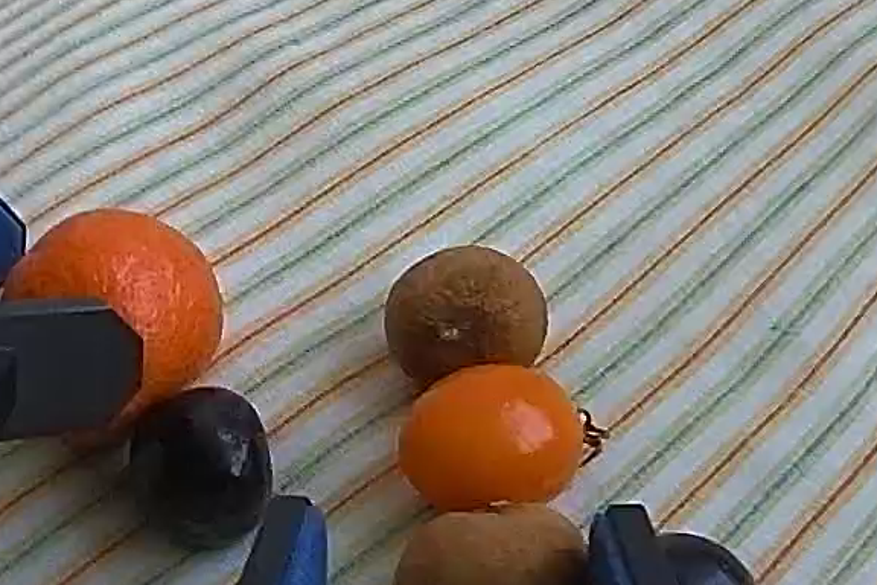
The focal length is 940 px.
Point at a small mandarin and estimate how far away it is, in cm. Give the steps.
Position in the image: (492, 436)
Edges: (399, 447), (582, 427)
Apparent span = √((582 - 399)² + (447 - 427)²) = 184 px
Actual span ≈ 2.8 cm
Depth = focal length × actual span / apparent span = 940 × 2.8 / 184 = 14.3 cm
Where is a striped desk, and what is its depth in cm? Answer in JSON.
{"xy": [819, 185], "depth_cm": 19.0}
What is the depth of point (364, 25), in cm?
22.1
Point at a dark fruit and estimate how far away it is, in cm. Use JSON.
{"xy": [206, 466], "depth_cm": 13.3}
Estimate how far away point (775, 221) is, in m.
0.184
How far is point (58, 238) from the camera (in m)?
0.140
